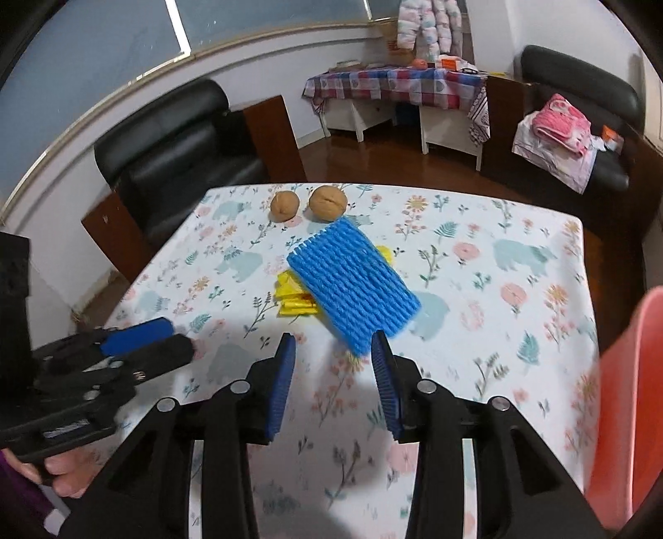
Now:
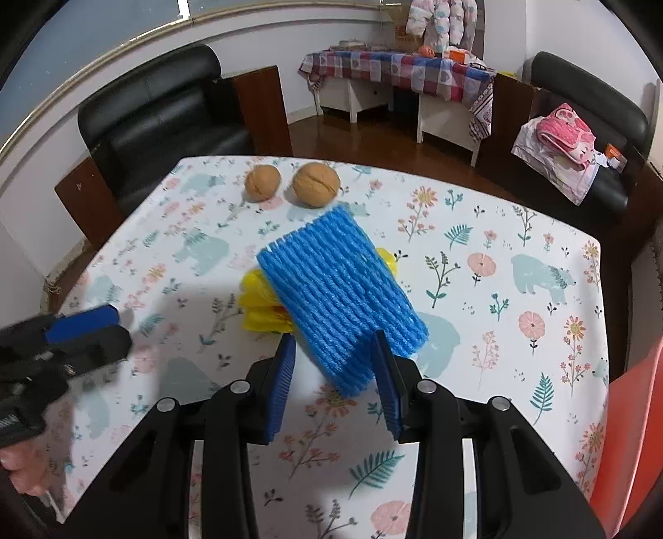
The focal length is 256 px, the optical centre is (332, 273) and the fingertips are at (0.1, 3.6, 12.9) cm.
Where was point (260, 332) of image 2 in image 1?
[293, 316]
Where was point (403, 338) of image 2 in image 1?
[401, 308]
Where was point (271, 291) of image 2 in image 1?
[300, 283]
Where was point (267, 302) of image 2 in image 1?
[297, 291]
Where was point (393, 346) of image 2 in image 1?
[393, 314]
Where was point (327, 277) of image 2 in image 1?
[338, 266]
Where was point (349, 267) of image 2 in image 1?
[354, 257]
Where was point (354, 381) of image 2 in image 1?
[364, 344]
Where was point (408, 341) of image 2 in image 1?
[405, 310]
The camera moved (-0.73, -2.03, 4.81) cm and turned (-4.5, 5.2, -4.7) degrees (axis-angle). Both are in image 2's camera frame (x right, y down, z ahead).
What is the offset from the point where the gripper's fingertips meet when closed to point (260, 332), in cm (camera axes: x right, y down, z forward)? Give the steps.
In image 1: (293, 316)
Lens distortion: small
Corrected for the turn = (293, 316) rotated by (4.5, -5.2, 4.7) degrees = (267, 292)
Shift in y = 292 - 332 = -40 px
Pixels from centre = 292 - 273 = 19 px
Depth = (focal length × move down - pixels from centre × move ahead) / shift = (256 × (-2.03) - 19 × 4.81) / (-40) = (-519.68 - 91.39) / (-40) = -611.07 / (-40) = 15.3 cm
Right of the camera ≈ -4.5 cm
Down from the camera ≈ 3.7 cm
Offset = (right, down, depth) - fingertips = (-4.5, 3.7, 15.3) - (0.1, 3.6, 12.9) = (-4.6, 0.1, 2.4) cm
Between the fingers? no
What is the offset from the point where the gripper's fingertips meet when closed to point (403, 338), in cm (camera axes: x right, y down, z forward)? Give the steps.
In image 1: (401, 308)
Lens distortion: small
Corrected for the turn = (401, 308) rotated by (4.5, -5.2, 4.7) degrees = (374, 292)
Shift in y = 292 - 338 = -46 px
Pixels from centre = 292 - 273 = 19 px
Depth = (focal length × move down - pixels from centre × move ahead) / shift = (256 × (-2.03) - 19 × 4.81) / (-46) = (-519.68 - 91.39) / (-46) = -611.07 / (-46) = 13.3 cm
Right of the camera ≈ 3.9 cm
Down from the camera ≈ 3.6 cm
Offset = (right, down, depth) - fingertips = (3.9, 3.6, 13.3) - (0.1, 3.6, 12.9) = (3.8, 0.0, 0.4) cm
Between the fingers? maybe
